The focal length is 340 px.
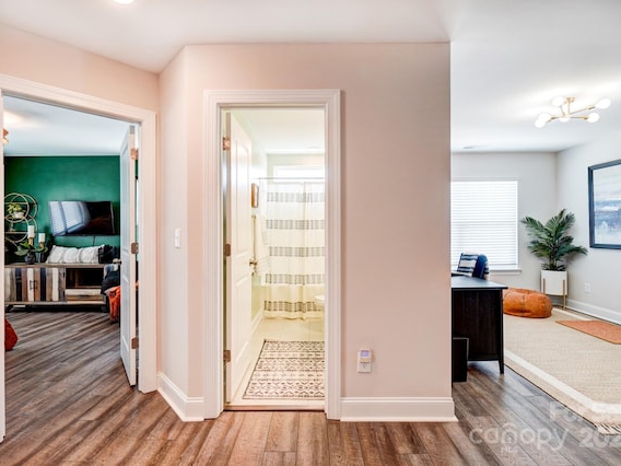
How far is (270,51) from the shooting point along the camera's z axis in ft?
7.18

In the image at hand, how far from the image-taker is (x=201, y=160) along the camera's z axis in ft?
7.24

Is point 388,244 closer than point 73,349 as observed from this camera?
Yes

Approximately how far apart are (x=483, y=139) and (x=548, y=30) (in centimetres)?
280

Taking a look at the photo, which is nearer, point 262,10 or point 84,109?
point 262,10

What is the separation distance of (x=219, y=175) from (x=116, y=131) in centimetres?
289

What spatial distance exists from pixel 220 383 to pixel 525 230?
5.35m

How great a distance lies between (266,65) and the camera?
2191 mm

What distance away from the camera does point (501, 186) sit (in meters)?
5.57

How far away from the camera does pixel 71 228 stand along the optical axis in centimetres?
532

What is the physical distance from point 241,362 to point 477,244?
4474mm

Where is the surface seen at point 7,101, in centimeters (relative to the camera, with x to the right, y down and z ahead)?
(-282, -123, 320)

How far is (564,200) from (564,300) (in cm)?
156

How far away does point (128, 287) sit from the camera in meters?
2.69

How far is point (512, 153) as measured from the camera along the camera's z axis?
18.2 feet

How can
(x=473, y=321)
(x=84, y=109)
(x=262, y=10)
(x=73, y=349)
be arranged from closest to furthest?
(x=262, y=10), (x=84, y=109), (x=473, y=321), (x=73, y=349)

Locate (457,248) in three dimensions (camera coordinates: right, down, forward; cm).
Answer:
(243, 26, 561)

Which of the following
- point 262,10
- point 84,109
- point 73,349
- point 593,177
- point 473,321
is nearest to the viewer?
point 262,10

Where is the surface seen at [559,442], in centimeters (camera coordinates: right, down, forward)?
(143, 120, 195)

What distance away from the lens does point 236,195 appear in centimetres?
259

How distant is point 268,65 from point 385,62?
2.45 feet

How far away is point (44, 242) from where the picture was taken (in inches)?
208

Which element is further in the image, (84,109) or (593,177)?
(593,177)
